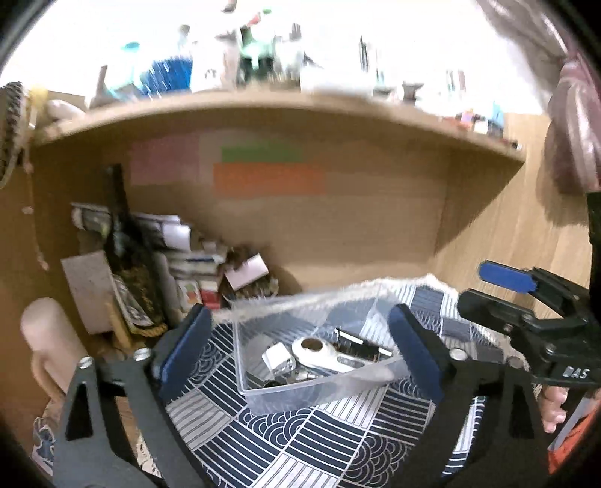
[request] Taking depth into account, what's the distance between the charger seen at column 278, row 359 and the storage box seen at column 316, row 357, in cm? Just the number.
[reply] 5.2
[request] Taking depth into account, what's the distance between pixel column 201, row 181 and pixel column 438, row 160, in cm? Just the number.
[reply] 50.8
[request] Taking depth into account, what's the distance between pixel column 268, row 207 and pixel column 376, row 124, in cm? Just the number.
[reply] 24.9
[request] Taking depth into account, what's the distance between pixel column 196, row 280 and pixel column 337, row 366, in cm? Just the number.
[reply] 24.7
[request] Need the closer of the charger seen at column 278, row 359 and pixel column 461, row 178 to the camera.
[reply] charger seen at column 278, row 359
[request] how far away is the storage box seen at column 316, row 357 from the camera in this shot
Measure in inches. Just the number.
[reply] 11.2
